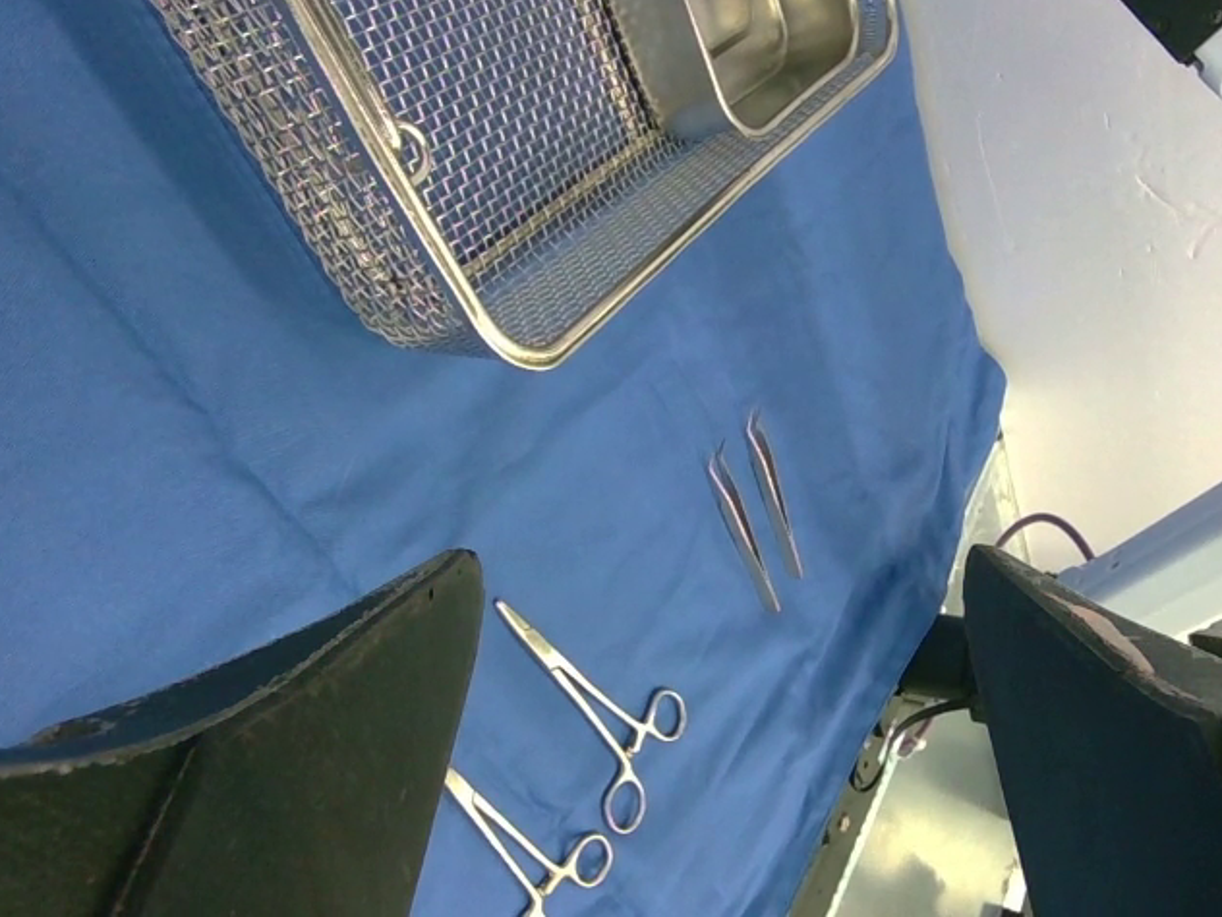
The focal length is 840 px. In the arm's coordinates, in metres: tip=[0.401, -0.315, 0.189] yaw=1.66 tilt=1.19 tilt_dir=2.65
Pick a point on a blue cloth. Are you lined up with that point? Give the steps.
Blue cloth: pixel (188, 461)
Where the gripper would land if lowered vertically: (264, 522)
Offset right in the image ≈ -0.020 m
Offset up in the image ≈ 0.018 m
Image right, in the arm's axes = (cos(yaw), sin(yaw)) = (cos(1.66), sin(1.66)) = (-0.089, 0.996)
Image up, in the arm's axes = (-sin(yaw), cos(yaw)) = (-0.996, -0.089)
Move = offset right · image right + offset up · image up = -0.020 · (-0.089, 0.996) + 0.018 · (-0.996, -0.089) = (-0.016, -0.022) m
Target = tip + move = (0.401, -0.315) + (-0.016, -0.022) = (0.385, -0.337) m
Length of the move = √((-0.016)² + (-0.022)²) = 0.027 m
Lined up (within 0.02 m)? 0.027 ≥ 0.02, so no
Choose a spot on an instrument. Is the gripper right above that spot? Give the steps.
Instrument: pixel (627, 786)
Where the gripper would land if lowered vertically: (264, 522)
Offset right in the image ≈ 0.166 m
Offset up in the image ≈ -0.135 m
Image right, in the arm's axes = (cos(yaw), sin(yaw)) = (cos(1.66), sin(1.66)) = (-0.089, 0.996)
Image up, in the arm's axes = (-sin(yaw), cos(yaw)) = (-0.996, -0.089)
Move = offset right · image right + offset up · image up = 0.166 · (-0.089, 0.996) + (-0.135) · (-0.996, -0.089) = (0.120, 0.177) m
Target = tip + move = (0.401, -0.315) + (0.120, 0.177) = (0.521, -0.138) m
Length of the move = √(0.120² + 0.177²) = 0.214 m
Lined up (within 0.02 m)? 0.214 ≥ 0.02, so no
